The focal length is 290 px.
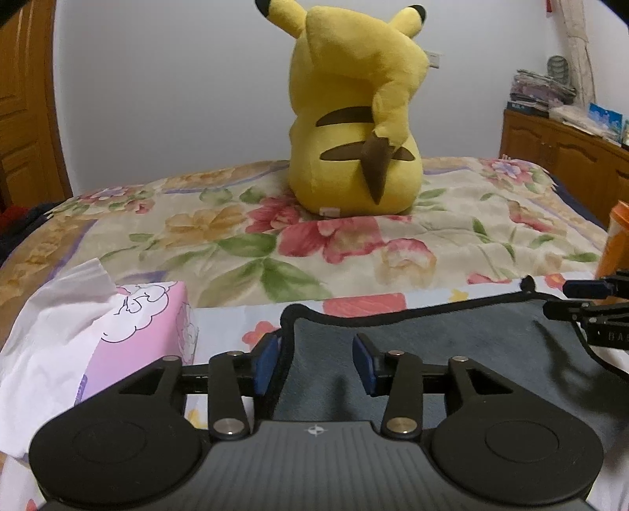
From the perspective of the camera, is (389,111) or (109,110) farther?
(109,110)

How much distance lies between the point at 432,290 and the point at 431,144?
4.956 feet

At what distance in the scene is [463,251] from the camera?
384 mm

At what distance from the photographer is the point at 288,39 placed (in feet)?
3.46

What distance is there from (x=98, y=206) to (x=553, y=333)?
2.597ft

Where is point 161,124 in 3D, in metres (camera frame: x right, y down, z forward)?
(-0.786, -0.738, 1.175)

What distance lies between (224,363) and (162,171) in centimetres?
156.0

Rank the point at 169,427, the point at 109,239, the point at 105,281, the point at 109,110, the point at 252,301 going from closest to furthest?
1. the point at 169,427
2. the point at 105,281
3. the point at 252,301
4. the point at 109,239
5. the point at 109,110

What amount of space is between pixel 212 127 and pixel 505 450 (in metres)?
1.52

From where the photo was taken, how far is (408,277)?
33.8 centimetres

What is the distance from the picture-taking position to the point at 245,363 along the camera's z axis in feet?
0.33

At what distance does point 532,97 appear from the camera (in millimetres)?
1123

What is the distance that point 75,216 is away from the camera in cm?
44.7

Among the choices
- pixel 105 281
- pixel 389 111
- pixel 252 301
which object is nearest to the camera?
pixel 105 281

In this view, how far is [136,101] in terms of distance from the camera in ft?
3.50

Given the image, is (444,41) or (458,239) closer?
(458,239)

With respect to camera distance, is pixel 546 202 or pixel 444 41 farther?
pixel 444 41

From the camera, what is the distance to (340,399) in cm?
17.3

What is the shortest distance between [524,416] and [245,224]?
17.92 inches

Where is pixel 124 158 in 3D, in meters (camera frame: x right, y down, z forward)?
(-1.035, -0.608, 1.219)

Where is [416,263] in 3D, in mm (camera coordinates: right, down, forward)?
(126, -11, 360)

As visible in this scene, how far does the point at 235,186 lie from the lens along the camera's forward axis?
1.950ft

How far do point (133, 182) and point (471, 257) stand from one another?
1.61 m
